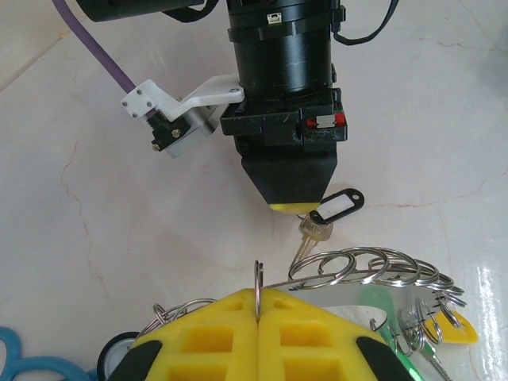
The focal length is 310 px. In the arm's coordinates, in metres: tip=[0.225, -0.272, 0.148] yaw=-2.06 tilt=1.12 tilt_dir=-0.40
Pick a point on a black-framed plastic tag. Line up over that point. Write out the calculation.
Black-framed plastic tag: at (337, 205)
Where the gripper would land: (296, 373)
Error right in the picture: about 0.044 m
Error up in the picture: about 0.122 m
Picture right, in the arm's axes = (cos(yaw), sin(yaw)) = (cos(-2.06), sin(-2.06)) = (-0.470, -0.883)
Picture up, in the arm's axes = (-sin(yaw), cos(yaw)) = (0.883, -0.470)
Move = error right * picture right + error up * picture up = 0.044 * (-0.470, -0.883) + 0.122 * (0.883, -0.470) = (0.087, -0.096) m
New position = tip + move = (0.225, -0.272) + (0.087, -0.096) = (0.312, -0.368) m
Length of the move = sqrt(0.087^2 + (-0.096)^2) = 0.130 m
Lined up already (within 0.02 m)? 0.130 >= 0.02, so no
